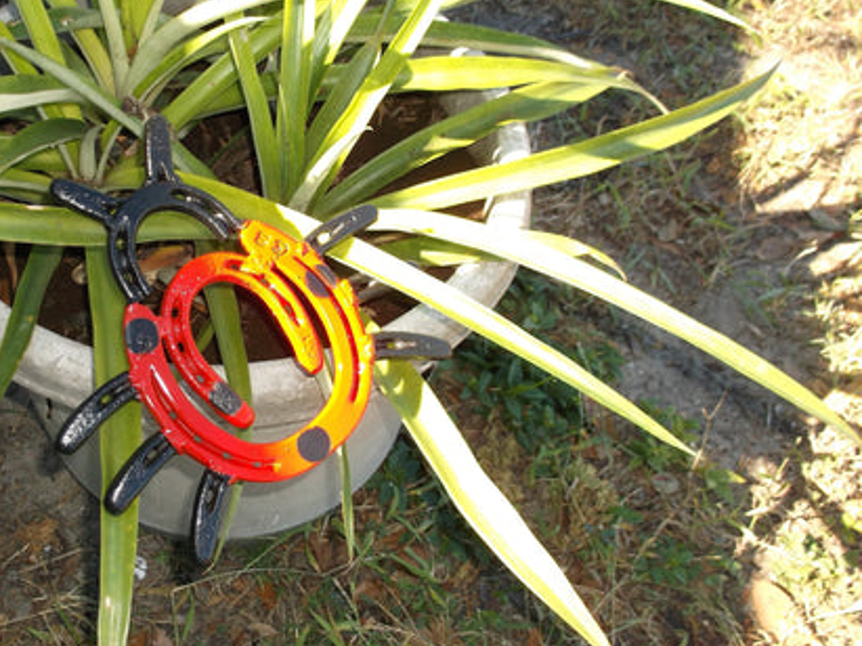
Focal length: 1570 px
Query: Roughly how far is the white planter pot at 269,380 from the spot at pixel 571,502 in the actual scene?
Result: It comes to 39.9 centimetres.
Query: Which is the closer of the two, the spot at pixel 74,514 or the black horseshoe at 143,206?
Result: Closer: the black horseshoe at 143,206
Query: Tell me the distance from the camera to the white planter pot.
Result: 91.8 centimetres, roughly.
